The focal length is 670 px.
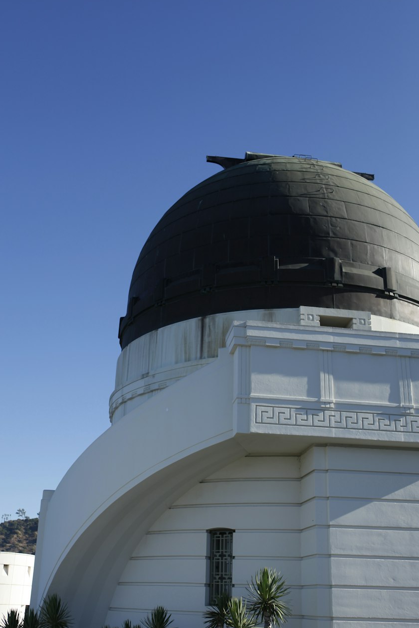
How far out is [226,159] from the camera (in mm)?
20679

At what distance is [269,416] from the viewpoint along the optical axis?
1130cm

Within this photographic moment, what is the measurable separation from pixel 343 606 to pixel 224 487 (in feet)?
10.5

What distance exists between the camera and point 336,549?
10.9 m

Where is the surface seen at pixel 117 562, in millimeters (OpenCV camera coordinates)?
(-1872, 5041, 13601)

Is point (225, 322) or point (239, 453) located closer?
point (239, 453)

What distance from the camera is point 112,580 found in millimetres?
13652

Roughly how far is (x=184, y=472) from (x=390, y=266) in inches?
290

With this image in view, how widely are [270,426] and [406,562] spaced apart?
3.14 meters

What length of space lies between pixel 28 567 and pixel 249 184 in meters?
23.3

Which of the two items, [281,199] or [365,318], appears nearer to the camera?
[365,318]

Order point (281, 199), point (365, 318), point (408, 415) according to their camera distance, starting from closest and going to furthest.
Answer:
point (408, 415)
point (365, 318)
point (281, 199)

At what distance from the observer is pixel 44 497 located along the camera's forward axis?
55.0 ft

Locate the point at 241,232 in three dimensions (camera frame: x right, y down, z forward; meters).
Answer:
(0.77, -1.99, 16.35)

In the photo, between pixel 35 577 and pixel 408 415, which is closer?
pixel 408 415

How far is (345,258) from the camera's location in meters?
15.9

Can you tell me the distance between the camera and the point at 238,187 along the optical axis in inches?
691

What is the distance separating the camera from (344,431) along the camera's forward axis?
11366mm

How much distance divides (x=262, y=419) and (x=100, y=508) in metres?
3.86

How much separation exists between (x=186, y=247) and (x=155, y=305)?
1678mm

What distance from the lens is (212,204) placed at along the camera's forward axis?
17.5m

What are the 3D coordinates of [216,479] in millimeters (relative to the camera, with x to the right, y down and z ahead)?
(140, 3208, 12986)

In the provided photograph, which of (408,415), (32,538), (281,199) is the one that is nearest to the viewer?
(408,415)
